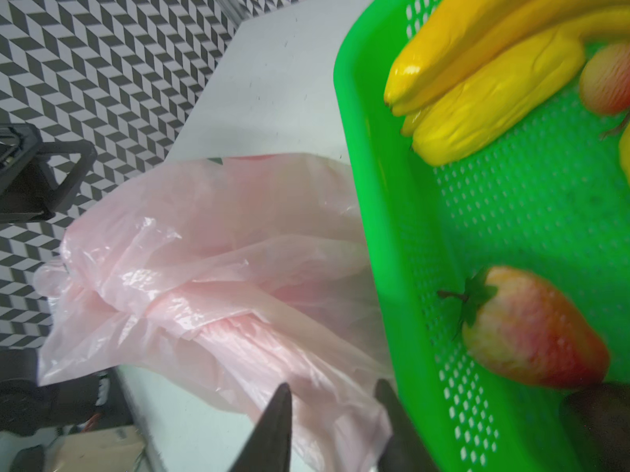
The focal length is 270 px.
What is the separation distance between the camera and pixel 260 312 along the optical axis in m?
0.115

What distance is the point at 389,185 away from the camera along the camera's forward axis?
174 millimetres

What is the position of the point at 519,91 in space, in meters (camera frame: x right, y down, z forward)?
(0.143, -0.095, 0.182)

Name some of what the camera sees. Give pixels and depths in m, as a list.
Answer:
- strawberry [530,327]: 0.123 m

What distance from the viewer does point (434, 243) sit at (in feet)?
0.657

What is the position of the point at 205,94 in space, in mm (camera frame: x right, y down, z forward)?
(-254, -309, 645)

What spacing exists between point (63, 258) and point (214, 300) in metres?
0.101

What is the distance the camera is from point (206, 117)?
59.7 cm

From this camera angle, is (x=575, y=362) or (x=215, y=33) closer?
(x=575, y=362)

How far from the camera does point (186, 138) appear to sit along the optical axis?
2.017 ft

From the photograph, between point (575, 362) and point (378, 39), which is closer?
point (575, 362)

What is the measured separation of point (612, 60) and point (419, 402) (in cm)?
22.4

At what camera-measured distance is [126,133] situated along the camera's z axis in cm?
62.7

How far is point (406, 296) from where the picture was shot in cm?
13.1

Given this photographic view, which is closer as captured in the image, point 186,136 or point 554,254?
point 554,254

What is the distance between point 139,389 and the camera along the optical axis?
0.386m

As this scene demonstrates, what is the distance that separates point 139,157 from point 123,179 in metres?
0.062

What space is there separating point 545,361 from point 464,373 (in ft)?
0.123
